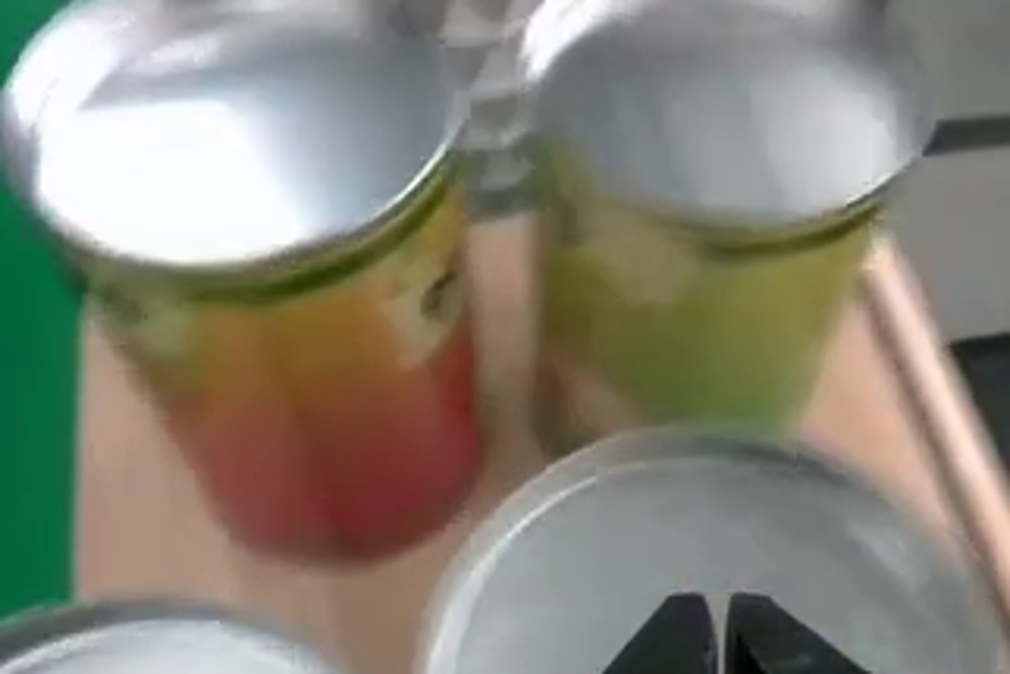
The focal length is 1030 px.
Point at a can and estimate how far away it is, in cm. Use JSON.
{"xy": [230, 111], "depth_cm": 15.4}
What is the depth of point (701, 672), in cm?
8.6
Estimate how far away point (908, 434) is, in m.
0.25
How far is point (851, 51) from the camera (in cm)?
17.5
